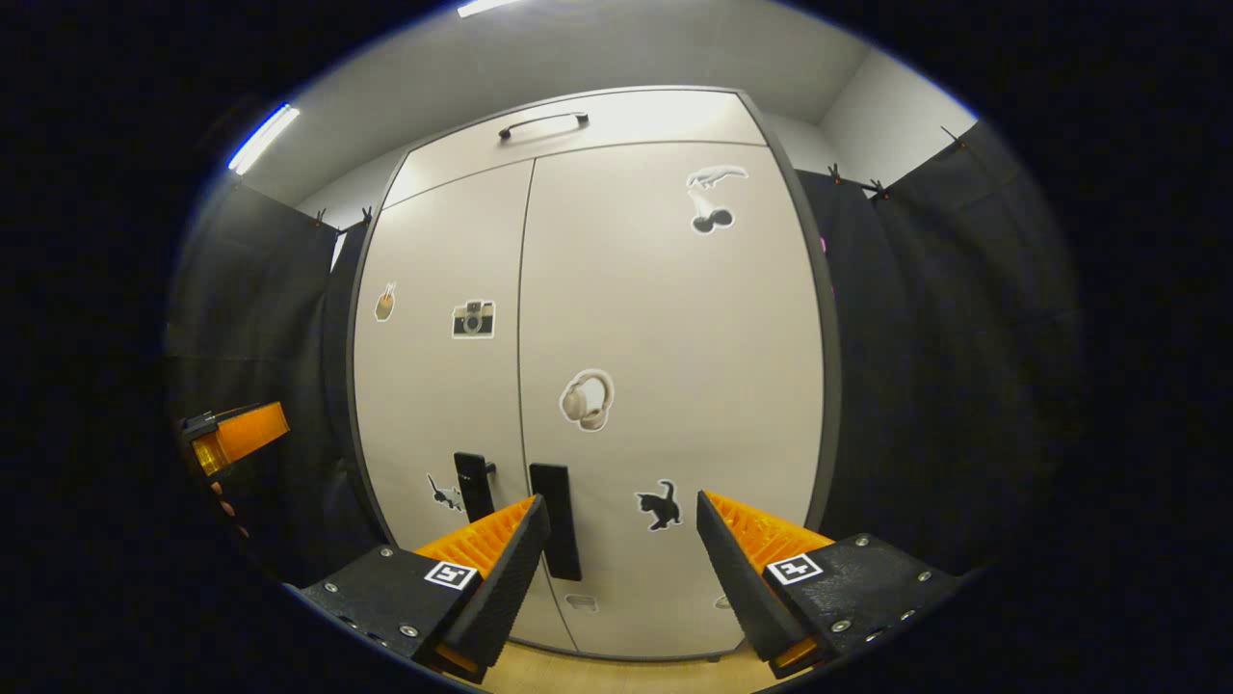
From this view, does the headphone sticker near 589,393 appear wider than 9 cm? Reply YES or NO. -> NO
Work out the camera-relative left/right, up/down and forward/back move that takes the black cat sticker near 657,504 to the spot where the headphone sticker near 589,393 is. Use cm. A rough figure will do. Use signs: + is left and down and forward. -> [+6, -11, +2]
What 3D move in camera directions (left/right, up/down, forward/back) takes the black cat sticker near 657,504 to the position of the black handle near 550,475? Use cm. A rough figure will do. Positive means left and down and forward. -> [+9, -3, +0]
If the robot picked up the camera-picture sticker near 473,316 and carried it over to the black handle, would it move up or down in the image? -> down
